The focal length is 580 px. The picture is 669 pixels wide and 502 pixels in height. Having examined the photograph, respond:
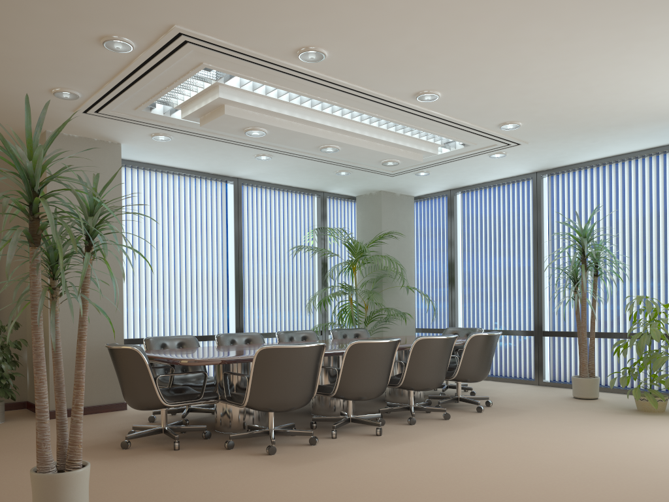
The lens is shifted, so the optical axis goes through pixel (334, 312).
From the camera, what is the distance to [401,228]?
9.65 meters

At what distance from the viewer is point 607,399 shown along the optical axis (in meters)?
6.95

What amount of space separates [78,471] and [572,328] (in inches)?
274

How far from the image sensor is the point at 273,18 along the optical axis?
3797mm

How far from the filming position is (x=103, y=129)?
6048mm

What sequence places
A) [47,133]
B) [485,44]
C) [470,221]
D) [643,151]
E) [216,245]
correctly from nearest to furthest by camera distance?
1. [485,44]
2. [47,133]
3. [643,151]
4. [216,245]
5. [470,221]

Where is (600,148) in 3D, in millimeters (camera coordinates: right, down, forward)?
(3246, -1994, 7025)

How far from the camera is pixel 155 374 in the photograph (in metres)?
5.87

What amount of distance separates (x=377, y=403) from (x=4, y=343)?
4.37 m

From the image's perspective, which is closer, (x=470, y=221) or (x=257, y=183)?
(x=257, y=183)

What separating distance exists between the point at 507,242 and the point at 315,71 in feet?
16.2

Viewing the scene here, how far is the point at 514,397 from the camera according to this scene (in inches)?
283

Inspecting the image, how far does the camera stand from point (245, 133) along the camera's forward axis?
557cm

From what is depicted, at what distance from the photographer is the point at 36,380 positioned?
257cm

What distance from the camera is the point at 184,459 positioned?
434 centimetres

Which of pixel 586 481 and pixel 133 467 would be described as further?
pixel 133 467

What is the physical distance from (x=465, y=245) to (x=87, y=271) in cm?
745

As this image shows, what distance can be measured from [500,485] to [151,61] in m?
3.94

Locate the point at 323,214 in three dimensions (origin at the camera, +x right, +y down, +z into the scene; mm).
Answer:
(-186, -1588, 9381)

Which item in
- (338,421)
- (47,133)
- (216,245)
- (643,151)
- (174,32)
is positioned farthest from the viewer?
(216,245)

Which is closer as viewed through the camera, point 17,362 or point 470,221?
point 17,362

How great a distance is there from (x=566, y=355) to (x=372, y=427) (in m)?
3.90

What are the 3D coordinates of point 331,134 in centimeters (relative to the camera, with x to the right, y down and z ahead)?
(-3, -182, 590)
